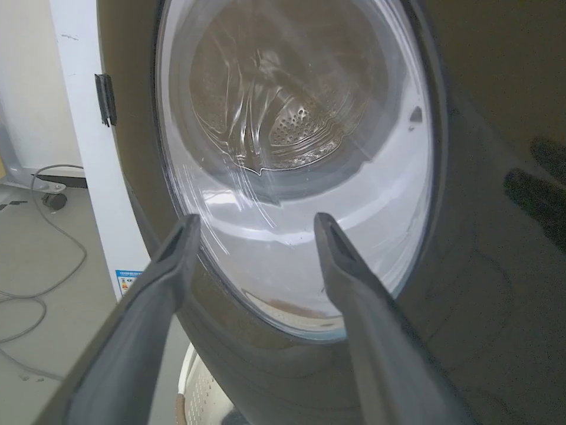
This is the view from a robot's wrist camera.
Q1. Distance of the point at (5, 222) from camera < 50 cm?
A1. no

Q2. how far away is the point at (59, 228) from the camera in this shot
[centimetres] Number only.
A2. 79.9

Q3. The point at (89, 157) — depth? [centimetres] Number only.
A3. 40.1

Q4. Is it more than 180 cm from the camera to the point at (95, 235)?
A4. no

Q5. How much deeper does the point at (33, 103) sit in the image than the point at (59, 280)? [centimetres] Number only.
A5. 14.1

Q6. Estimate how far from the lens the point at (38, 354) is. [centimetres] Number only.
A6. 51.1

